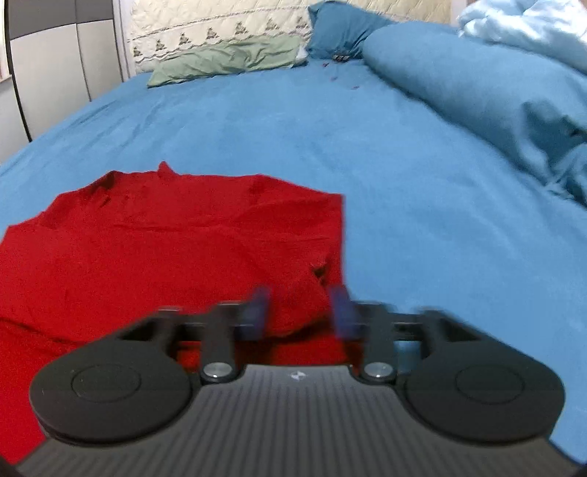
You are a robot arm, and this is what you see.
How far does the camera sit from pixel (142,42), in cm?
92 cm or so.

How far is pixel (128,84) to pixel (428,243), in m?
I get 1.45 m.

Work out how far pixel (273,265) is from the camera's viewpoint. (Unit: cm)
Depth: 17 cm.

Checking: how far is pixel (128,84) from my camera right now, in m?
Around 0.99 m.

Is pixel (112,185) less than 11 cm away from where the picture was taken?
no

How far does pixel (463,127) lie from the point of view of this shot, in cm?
It's about 37 cm away.

